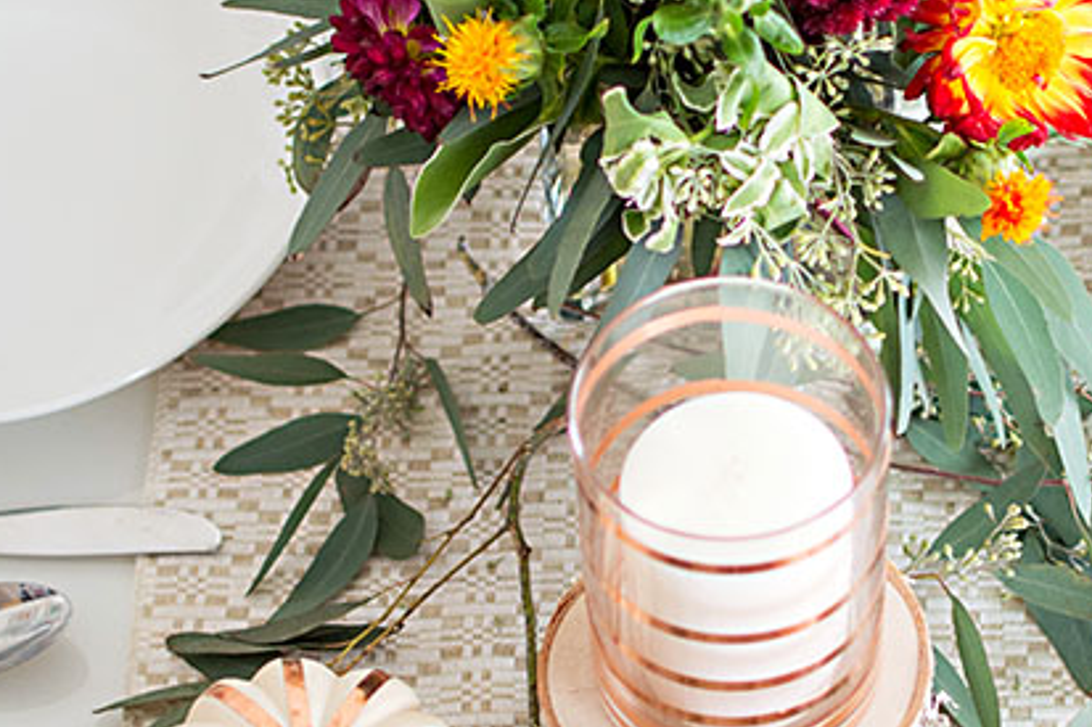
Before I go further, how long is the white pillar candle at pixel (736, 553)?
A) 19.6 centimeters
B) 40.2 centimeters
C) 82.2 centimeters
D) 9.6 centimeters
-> D)
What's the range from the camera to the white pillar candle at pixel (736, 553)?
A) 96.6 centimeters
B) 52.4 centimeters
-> A)
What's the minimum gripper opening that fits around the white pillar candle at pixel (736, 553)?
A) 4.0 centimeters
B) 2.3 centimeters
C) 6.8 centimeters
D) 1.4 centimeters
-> C)
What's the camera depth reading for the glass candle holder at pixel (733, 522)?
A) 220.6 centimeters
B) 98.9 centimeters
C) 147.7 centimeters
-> B)
